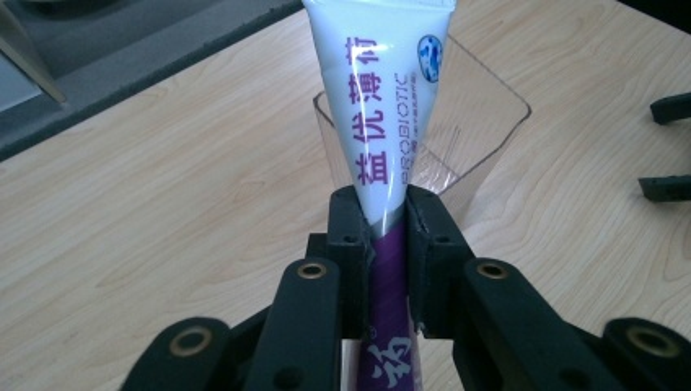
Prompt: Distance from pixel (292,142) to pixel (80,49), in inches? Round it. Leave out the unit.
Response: 59

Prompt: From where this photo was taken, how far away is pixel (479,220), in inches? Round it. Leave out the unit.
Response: 12

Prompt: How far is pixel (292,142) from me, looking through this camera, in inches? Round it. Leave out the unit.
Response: 14

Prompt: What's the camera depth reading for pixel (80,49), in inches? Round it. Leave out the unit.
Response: 54

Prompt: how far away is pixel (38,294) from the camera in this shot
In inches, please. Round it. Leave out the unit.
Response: 11

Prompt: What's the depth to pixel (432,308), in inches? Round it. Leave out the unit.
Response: 3

